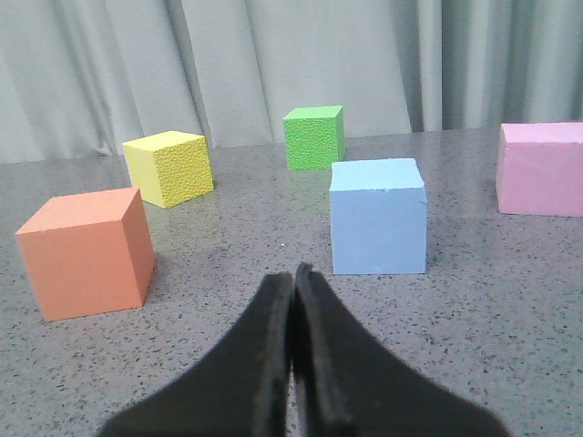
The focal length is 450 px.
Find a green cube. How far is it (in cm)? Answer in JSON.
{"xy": [314, 137], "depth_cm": 50.1}
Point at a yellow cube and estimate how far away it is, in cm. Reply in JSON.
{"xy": [170, 167], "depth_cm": 43.9}
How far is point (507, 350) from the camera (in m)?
0.22
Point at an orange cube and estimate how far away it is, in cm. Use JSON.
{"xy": [86, 254], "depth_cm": 26.9}
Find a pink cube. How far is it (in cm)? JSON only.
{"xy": [542, 167], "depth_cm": 33.9}
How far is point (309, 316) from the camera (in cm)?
9.3
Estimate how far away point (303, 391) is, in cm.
9.1
